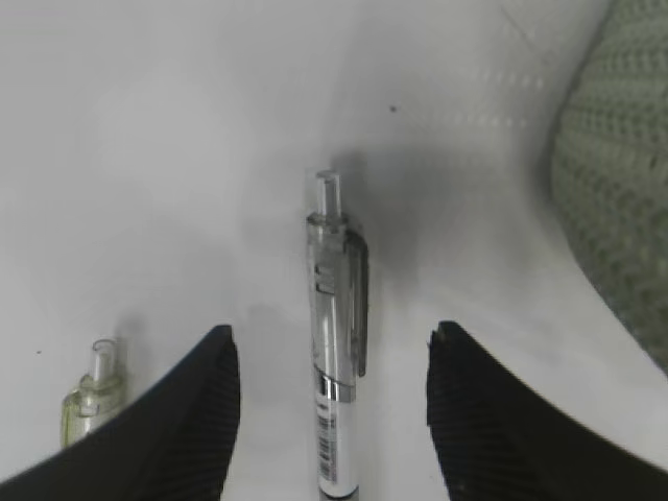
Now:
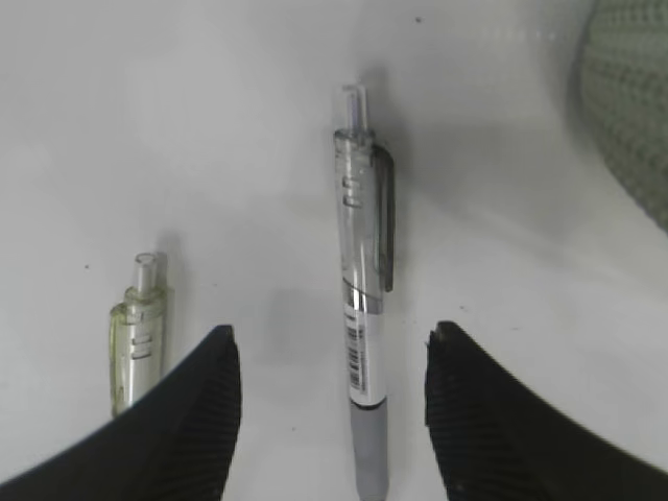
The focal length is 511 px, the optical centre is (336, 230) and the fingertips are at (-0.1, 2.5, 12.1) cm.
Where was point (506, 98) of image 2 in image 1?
[479, 183]
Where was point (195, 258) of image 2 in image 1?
[158, 344]
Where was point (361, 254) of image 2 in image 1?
[333, 341]
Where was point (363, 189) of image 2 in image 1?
[336, 275]
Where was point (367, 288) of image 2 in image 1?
[340, 376]
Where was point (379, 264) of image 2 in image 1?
[352, 349]
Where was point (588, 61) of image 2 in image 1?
[559, 154]
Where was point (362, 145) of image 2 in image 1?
[335, 232]
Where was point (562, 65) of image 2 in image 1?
[532, 150]
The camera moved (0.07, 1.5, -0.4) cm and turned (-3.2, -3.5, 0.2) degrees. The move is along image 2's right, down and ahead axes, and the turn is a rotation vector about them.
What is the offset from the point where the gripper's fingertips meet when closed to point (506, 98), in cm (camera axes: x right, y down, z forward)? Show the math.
In image 1: (479, 183)
Lens distortion: small
With the camera's turn undone = (479, 183) rotated by (3.2, 3.5, -0.2) degrees = (514, 152)
Shift in y = 152 - 98 = 54 px
Pixels from centre = 152 - 230 = -78 px
Depth = (focal length * move down - pixels from centre * move ahead) / shift = (511 * 1.5 - (-78) * (-0.4)) / 54 = (766.5 - 31.2) / 54 = 735.3 / 54 = 13.6 cm
Right of the camera = (x - centre x) * depth / focal length = (506 - 336) * 13.6 / 511 = 4.5 cm
Down from the camera = (y - centre y) * depth / focal length = (98 - 230) * 13.6 / 511 = -3.5 cm
Offset = (right, down, depth) - fingertips = (4.5, -3.5, 13.6) - (-0.1, 2.5, 12.1) = (4.6, -6.0, 1.5) cm
Would closing now pinch that exact spot? no
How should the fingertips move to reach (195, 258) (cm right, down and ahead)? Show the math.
In image 1: (158, 344)
Lens distortion: small
With the camera's turn undone = (158, 344) rotated by (3.2, 3.5, -0.2) degrees = (194, 313)
Shift in y = 313 - 258 = 55 px
Pixels from centre = 313 - 230 = 83 px
Depth = (focal length * move down - pixels from centre * move ahead) / shift = (511 * 1.5 - 83 * (-0.4)) / 55 = (766.5 - (-33.2)) / 55 = 799.7 / 55 = 14.5 cm
Right of the camera = (x - centre x) * depth / focal length = (195 - 336) * 14.5 / 511 = -4.0 cm
Down from the camera = (y - centre y) * depth / focal length = (258 - 230) * 14.5 / 511 = 0.8 cm
Offset = (right, down, depth) - fingertips = (-4.0, 0.8, 14.5) - (-0.1, 2.5, 12.1) = (-3.9, -1.7, 2.4) cm
Would closing now pinch that exact spot? no
